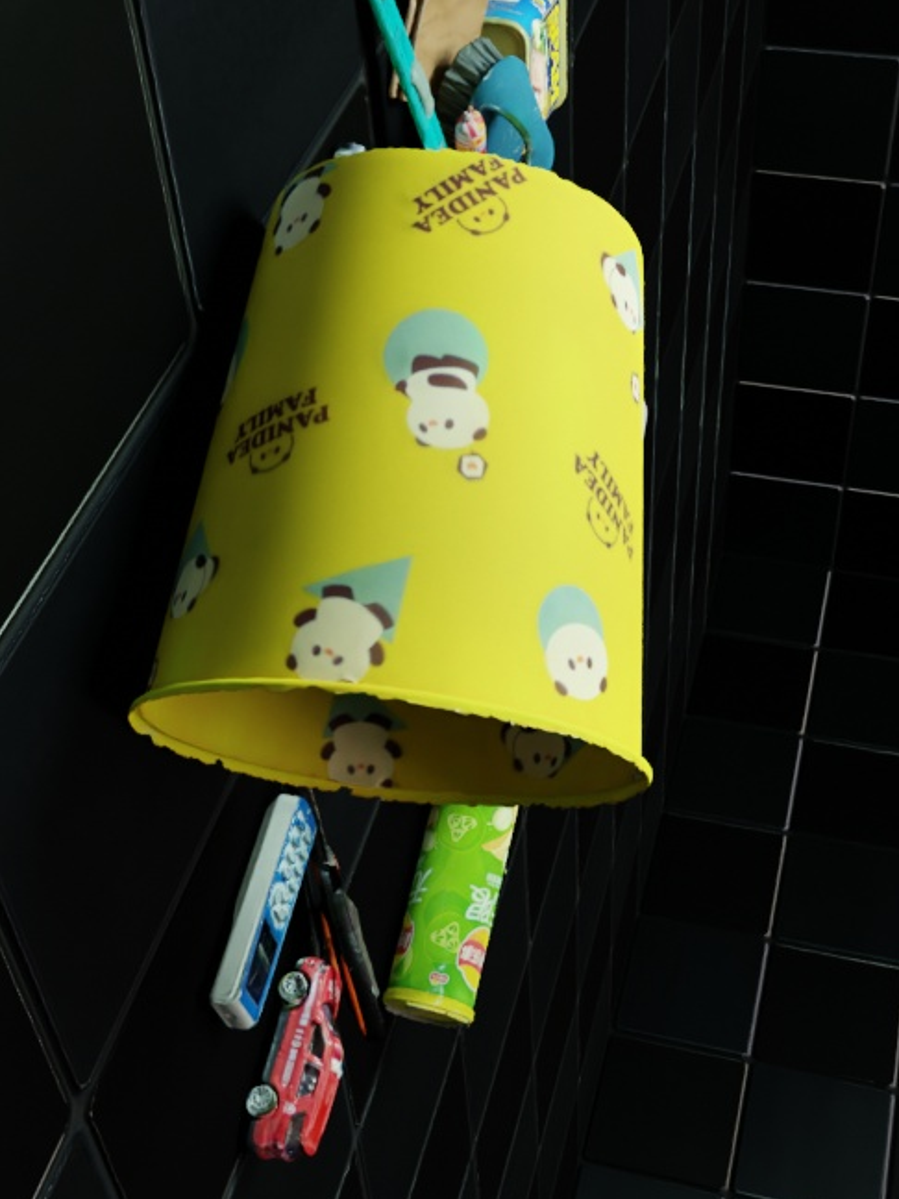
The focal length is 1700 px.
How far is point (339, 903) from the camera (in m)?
1.01
